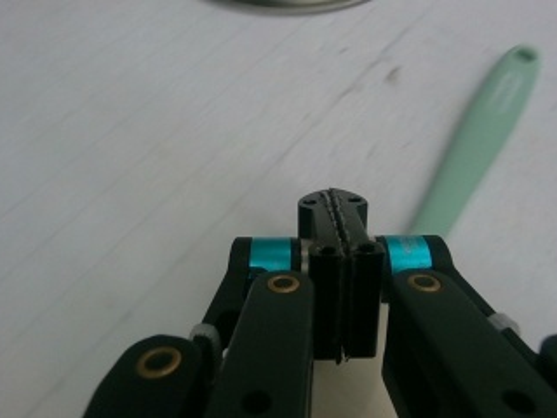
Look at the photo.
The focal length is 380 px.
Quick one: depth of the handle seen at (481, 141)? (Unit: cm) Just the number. 14
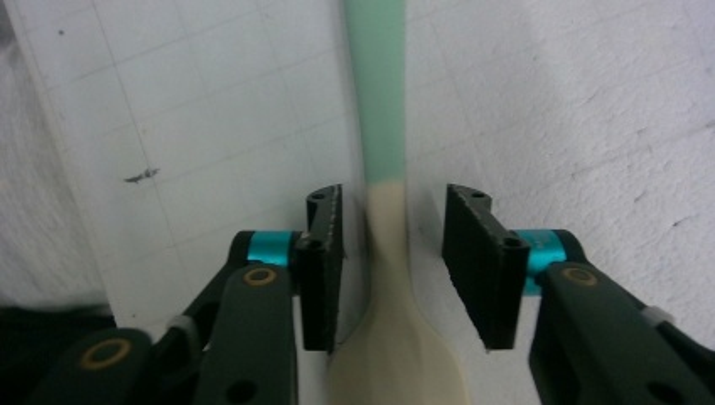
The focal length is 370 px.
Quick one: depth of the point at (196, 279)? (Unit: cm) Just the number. 11
